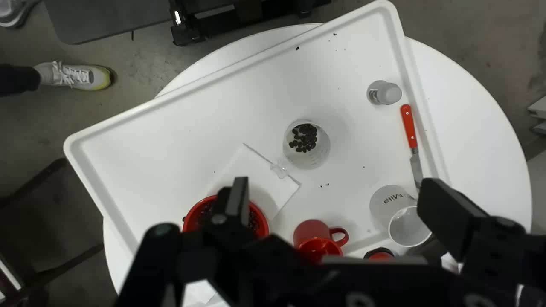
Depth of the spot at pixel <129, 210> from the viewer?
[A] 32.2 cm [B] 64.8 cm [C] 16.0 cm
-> B
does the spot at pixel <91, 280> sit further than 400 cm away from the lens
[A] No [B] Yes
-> A
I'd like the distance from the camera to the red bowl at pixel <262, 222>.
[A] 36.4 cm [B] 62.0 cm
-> B
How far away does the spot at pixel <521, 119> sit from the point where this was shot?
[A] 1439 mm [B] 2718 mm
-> A
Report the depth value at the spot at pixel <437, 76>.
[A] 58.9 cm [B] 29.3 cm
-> A
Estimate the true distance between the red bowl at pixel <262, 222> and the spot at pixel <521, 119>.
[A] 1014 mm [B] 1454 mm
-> B
